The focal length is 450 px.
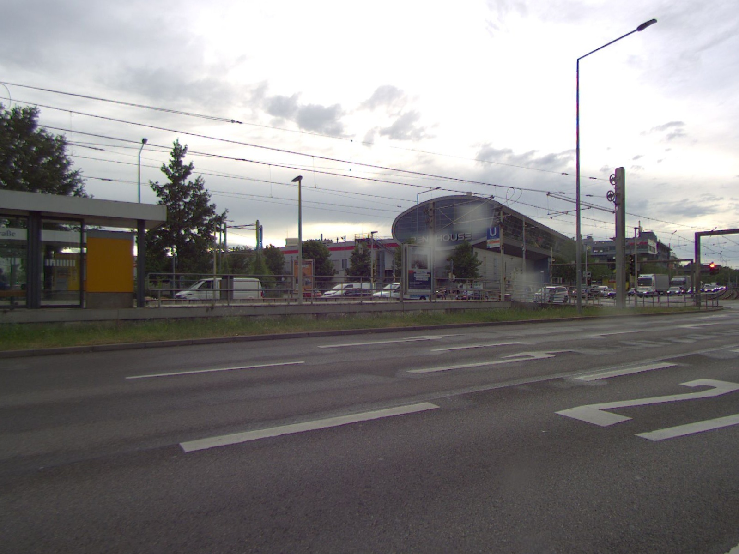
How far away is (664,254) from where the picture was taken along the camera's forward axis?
69175mm

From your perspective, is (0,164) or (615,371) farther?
(0,164)

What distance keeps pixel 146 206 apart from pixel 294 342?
565 cm

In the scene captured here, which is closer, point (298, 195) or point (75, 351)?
point (75, 351)

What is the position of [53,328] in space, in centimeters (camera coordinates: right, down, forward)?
(-720, 113, 1000)

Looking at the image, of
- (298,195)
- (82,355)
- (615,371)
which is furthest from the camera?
(298,195)

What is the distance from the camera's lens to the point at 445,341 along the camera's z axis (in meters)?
10.7

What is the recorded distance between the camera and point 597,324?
606 inches

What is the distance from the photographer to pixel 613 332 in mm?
13052

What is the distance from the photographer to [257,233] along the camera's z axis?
48.1 m

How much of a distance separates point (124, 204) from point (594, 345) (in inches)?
473

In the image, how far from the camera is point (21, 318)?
9.51 m

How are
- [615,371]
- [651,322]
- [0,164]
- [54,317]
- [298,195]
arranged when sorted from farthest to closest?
[0,164] → [651,322] → [298,195] → [54,317] → [615,371]

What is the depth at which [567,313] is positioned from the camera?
19.0 metres

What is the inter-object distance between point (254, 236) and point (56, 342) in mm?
39891

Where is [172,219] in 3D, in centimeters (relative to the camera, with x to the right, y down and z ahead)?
(-1496, -416, 3378)

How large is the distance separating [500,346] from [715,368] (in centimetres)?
367

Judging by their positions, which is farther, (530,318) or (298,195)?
(530,318)

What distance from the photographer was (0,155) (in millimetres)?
26271

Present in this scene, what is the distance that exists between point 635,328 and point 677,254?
212 feet

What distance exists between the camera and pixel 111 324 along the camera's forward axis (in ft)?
35.6

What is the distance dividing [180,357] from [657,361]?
8727mm

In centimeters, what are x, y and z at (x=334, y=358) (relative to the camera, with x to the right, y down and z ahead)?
(-65, 145, 835)
